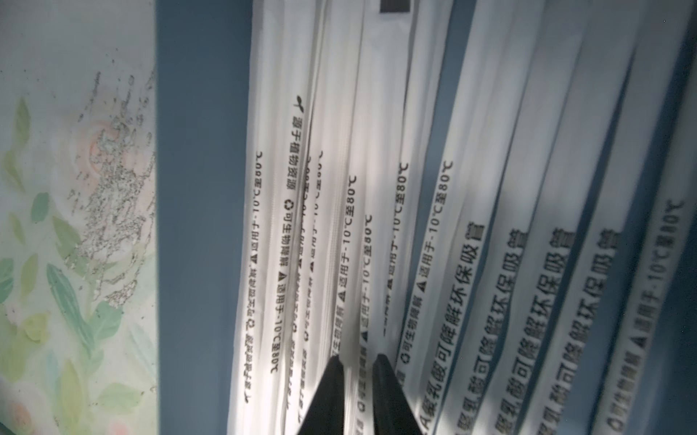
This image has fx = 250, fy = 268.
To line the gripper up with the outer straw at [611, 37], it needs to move 7.7 cm to the right.
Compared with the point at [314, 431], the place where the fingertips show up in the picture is higher.
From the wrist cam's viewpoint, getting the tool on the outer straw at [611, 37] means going up.
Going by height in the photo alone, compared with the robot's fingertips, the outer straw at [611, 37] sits higher.
